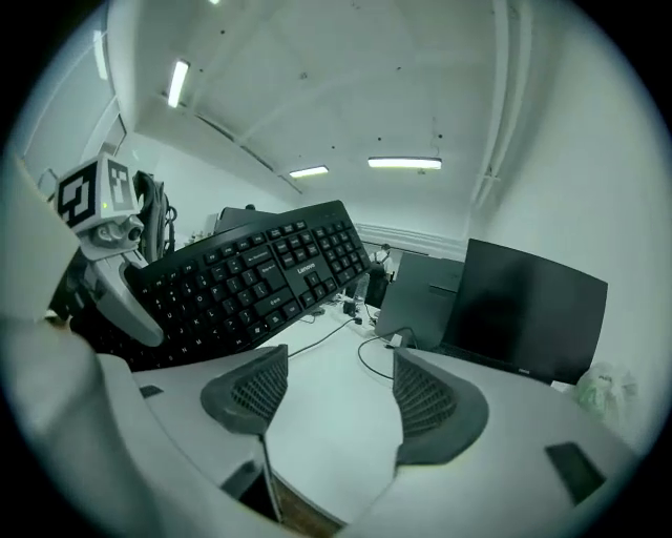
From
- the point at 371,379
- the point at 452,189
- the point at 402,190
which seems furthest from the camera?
the point at 402,190

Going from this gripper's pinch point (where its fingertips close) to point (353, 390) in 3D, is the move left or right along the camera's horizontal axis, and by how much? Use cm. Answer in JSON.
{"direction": "right", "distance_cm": 4.1}

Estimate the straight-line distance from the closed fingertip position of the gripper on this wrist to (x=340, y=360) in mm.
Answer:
380

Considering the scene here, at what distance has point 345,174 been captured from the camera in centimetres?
363.0

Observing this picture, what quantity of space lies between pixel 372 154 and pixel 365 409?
373.2cm

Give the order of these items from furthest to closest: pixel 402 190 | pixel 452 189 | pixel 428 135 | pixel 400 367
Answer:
pixel 402 190, pixel 452 189, pixel 428 135, pixel 400 367

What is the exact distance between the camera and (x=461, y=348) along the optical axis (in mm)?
386

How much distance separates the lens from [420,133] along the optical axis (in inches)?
76.71

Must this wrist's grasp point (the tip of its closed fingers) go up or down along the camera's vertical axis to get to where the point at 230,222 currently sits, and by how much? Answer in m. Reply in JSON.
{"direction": "up", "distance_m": 0.398}

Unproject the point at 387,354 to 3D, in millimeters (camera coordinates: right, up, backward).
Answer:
(181, -310, -525)

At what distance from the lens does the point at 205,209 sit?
291.5cm

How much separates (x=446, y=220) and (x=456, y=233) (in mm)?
330

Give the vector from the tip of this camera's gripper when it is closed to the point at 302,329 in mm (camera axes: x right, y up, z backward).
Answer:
(-125, -170, -457)

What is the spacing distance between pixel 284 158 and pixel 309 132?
125.1cm

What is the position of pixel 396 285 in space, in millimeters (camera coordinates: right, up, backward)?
(235, -63, -619)

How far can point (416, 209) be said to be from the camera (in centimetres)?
302.3

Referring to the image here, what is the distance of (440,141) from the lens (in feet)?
6.240

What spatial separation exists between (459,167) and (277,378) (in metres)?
3.599

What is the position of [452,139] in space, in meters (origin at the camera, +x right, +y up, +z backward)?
(1.800, 2.068, -1.757)

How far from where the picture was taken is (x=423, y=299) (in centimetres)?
55.2

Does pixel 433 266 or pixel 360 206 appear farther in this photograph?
pixel 360 206

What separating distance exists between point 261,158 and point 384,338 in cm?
508.5

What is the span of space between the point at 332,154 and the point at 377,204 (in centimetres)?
154.3

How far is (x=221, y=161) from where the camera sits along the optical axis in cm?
289.8

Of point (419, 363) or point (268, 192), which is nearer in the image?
point (419, 363)

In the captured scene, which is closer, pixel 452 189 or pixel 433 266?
pixel 433 266

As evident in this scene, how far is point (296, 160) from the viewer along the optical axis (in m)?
3.569
